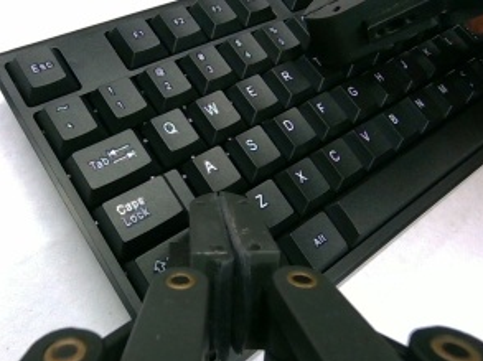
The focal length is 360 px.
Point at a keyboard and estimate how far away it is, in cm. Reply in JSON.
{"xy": [178, 103], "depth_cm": 13.1}
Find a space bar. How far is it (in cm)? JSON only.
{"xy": [365, 208], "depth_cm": 13.1}
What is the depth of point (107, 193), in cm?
11.3
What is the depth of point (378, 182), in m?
0.137
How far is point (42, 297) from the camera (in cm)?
11.3
